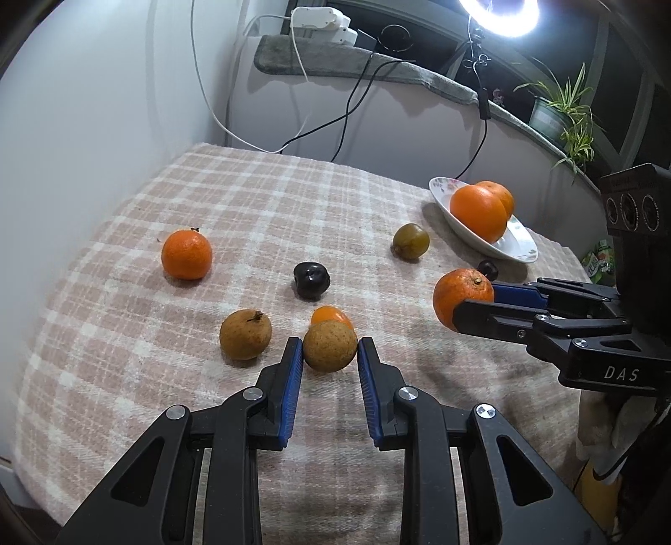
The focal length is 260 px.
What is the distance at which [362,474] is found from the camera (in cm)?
10.2

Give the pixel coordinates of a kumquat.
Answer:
[331,315]

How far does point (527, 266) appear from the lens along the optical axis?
0.967ft

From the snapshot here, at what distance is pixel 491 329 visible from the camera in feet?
0.355

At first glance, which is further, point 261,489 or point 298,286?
point 298,286

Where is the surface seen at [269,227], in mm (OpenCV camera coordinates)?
(-54, -45, 219)

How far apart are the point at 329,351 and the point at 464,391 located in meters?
0.110

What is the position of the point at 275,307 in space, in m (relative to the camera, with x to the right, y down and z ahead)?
(-0.036, 0.019, 0.164)

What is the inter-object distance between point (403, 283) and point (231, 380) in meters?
0.151

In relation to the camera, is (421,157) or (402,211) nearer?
(402,211)

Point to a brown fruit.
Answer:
(330, 346)

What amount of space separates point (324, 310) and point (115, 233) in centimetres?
20.4

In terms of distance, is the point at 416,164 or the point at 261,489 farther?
the point at 416,164

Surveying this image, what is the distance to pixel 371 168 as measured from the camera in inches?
19.95

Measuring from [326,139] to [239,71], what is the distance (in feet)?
0.764

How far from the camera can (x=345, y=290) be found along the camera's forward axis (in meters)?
0.190

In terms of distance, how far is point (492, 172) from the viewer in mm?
474

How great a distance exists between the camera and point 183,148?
30.5cm

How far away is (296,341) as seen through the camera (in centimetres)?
11.5
